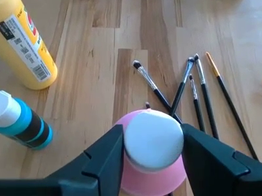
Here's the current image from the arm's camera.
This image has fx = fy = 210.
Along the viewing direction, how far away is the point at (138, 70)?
296 mm.
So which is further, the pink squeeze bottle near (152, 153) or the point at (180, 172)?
The point at (180, 172).
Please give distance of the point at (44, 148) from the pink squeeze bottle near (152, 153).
198 mm.
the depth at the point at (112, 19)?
339 mm.
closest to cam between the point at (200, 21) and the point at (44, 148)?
The point at (44, 148).
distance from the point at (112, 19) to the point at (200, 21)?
143 mm.
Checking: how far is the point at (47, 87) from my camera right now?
286 mm.
